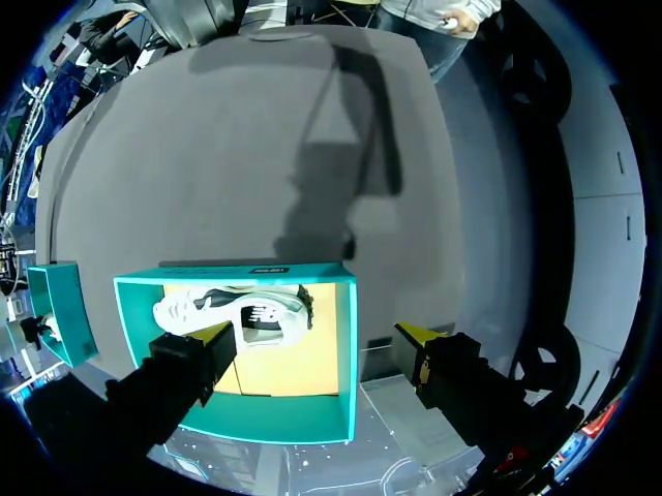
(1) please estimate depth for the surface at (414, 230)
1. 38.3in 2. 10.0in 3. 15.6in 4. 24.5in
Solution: 3
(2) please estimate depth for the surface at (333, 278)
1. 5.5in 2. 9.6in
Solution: 2
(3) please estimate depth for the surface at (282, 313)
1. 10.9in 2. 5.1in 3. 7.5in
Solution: 1
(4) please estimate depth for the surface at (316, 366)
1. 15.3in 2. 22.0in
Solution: 1
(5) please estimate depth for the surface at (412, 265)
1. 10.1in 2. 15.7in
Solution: 2
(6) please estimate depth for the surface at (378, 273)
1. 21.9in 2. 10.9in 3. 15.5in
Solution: 3
